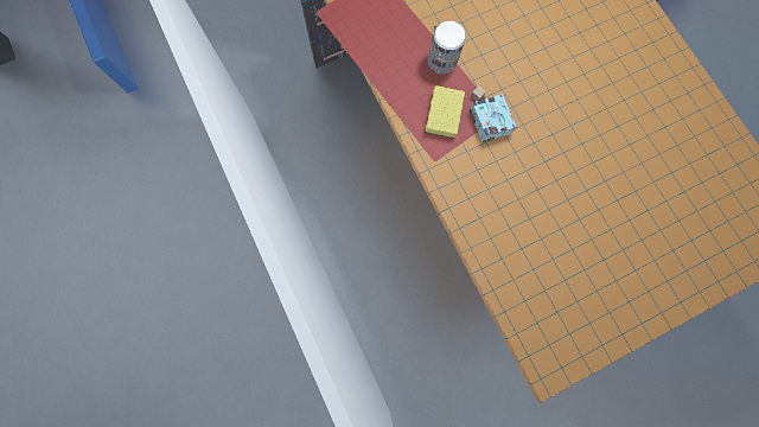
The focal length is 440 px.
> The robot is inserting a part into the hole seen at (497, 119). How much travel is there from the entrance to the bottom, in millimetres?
8 mm.
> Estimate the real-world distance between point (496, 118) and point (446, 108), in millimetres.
118 mm.
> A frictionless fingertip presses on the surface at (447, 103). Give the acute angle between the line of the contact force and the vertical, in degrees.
0°.
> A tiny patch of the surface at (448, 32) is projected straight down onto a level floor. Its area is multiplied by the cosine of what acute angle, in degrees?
0°.
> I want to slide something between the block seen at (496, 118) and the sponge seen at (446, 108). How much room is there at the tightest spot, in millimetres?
21 mm.
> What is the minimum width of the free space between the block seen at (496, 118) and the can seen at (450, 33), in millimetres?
107 mm.
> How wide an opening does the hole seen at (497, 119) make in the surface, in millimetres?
38 mm.
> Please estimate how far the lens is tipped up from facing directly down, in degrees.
13°.
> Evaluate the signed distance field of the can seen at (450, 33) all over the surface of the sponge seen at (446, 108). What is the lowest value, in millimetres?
47 mm.
